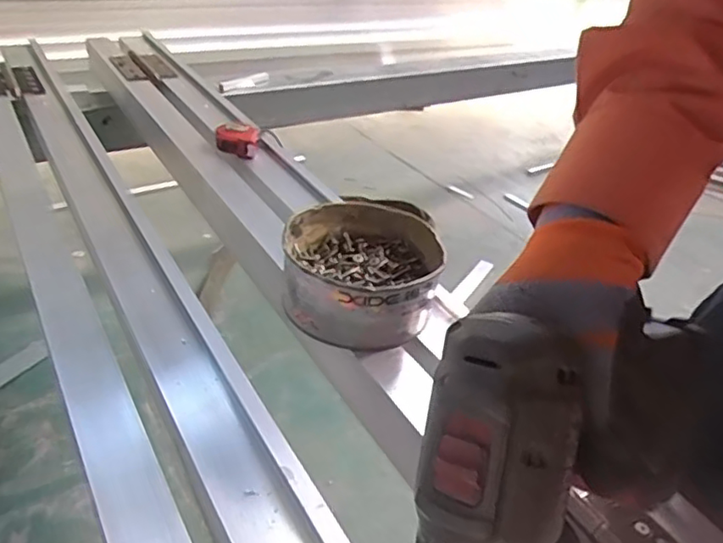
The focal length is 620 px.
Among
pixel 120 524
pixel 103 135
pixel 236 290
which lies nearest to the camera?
pixel 120 524

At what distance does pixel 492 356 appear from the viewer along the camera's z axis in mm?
217

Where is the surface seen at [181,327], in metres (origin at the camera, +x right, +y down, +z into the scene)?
(-0.180, 0.056, 0.622)

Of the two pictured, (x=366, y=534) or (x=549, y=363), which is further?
(x=366, y=534)

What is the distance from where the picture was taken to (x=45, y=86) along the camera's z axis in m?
1.128

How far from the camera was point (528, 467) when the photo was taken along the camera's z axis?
0.697 feet

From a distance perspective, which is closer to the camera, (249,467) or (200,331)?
(249,467)

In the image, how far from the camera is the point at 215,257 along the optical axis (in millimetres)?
1763

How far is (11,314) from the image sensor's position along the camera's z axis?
4.908 feet

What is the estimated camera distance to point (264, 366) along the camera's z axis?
1446 millimetres

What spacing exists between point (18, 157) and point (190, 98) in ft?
1.164

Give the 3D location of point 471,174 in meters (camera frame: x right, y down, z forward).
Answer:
(0.462, -0.406, 2.616)

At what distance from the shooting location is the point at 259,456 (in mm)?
498

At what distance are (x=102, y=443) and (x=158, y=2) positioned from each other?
7.687ft

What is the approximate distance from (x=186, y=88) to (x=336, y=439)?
0.763m

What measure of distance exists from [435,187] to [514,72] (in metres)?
0.610

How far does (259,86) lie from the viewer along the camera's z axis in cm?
153.6

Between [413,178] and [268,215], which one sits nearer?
[268,215]

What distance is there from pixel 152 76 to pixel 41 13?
1173 millimetres

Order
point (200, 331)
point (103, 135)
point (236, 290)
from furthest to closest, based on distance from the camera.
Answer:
point (236, 290), point (103, 135), point (200, 331)

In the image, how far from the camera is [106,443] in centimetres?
52.3

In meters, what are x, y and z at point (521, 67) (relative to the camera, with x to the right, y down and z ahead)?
(0.528, -0.672, 2.064)

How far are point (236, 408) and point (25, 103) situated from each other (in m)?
0.879
